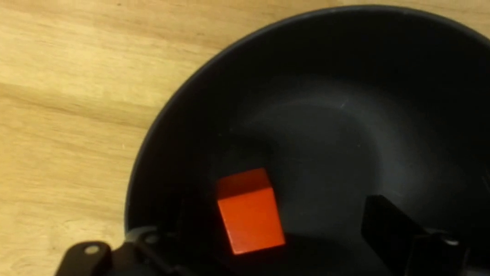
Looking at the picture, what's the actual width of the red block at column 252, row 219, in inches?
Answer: About 1.1 in
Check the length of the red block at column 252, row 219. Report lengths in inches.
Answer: About 1.7 in
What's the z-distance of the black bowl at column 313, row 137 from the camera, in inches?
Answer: About 7.3 in
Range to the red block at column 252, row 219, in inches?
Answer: About 6.6 in
